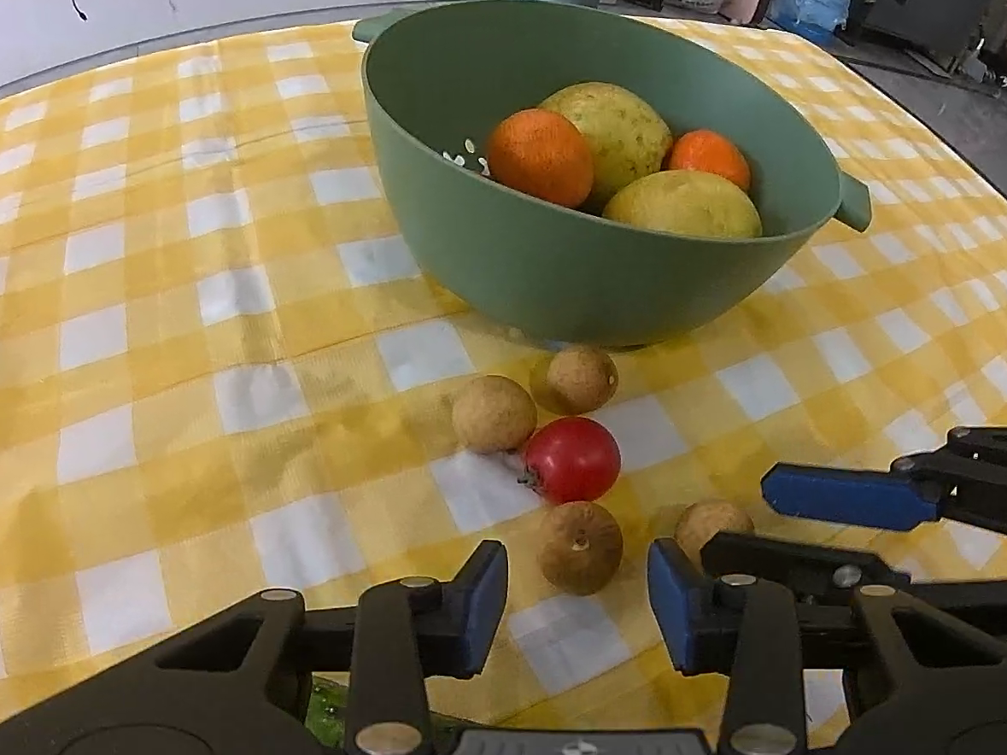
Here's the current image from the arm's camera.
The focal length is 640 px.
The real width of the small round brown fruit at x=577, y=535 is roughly 2.4 cm.
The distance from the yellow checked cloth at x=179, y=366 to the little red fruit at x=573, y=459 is 14.4 cm.
